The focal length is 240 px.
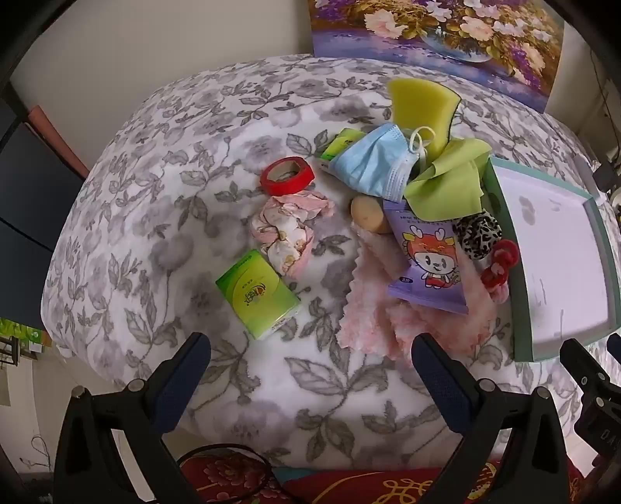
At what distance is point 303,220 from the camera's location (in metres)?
0.212

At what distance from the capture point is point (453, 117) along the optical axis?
168 mm

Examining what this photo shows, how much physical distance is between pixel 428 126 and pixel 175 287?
0.996ft

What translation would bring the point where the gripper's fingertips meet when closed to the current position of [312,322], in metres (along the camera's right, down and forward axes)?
(0.003, 0.012, 0.066)

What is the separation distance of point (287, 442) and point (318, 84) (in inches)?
19.31

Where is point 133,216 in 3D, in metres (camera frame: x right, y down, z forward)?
(-0.251, -0.072, 0.268)

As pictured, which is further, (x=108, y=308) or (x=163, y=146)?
(x=163, y=146)

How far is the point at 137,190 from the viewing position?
28.4cm

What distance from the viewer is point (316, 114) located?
283 mm

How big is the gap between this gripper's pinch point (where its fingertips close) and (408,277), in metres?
0.073

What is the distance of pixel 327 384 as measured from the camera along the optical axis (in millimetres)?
177

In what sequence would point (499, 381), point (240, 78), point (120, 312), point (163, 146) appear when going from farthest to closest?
1. point (240, 78)
2. point (163, 146)
3. point (120, 312)
4. point (499, 381)

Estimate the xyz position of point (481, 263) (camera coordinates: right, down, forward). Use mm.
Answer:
(162, -2, 182)

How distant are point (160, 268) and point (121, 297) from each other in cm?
7.6

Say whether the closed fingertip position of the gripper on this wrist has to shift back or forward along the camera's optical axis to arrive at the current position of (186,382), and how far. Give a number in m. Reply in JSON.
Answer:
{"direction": "back", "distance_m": 0.054}

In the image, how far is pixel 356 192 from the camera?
23.4 centimetres

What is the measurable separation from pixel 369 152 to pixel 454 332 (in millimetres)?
163

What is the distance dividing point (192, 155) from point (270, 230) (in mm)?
202

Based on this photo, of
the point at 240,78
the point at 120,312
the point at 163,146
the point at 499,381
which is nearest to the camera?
the point at 499,381

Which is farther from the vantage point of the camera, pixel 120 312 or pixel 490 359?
pixel 120 312

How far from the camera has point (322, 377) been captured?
0.179 meters

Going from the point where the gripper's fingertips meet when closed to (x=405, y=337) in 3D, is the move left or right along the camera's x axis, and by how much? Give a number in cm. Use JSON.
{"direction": "right", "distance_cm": 7.1}

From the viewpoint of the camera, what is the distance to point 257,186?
252 mm

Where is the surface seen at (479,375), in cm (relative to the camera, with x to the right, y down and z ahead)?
(15.4, 9.9, 15.9)

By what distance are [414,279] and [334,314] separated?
7.7 cm

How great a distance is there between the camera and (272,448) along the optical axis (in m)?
0.160

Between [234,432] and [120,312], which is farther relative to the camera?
[120,312]
